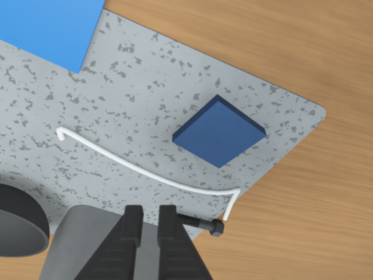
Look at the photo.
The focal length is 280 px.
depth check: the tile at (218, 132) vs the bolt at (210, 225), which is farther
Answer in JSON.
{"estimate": "bolt"}
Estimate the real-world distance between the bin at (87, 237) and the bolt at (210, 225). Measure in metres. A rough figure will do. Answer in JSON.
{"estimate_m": 0.12}
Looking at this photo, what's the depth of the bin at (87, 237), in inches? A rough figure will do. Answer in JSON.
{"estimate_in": 10}
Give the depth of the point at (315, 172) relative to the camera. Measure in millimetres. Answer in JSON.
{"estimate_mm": 244}
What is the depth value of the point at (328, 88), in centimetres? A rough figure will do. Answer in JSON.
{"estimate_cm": 18}
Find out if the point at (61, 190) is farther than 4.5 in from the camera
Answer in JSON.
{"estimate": true}
